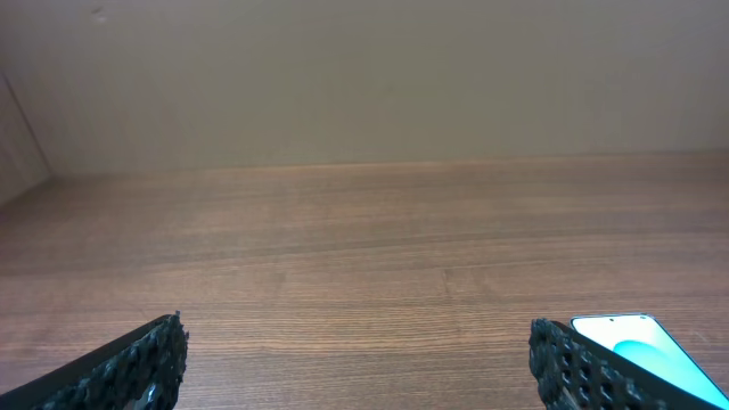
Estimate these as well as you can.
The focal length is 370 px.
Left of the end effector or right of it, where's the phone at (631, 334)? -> The phone at (631, 334)? right.
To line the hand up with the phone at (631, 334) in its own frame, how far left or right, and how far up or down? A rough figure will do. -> It's 8 inches right and 6 inches down in the gripper's frame.
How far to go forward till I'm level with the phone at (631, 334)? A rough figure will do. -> 6 inches from the fingertips.
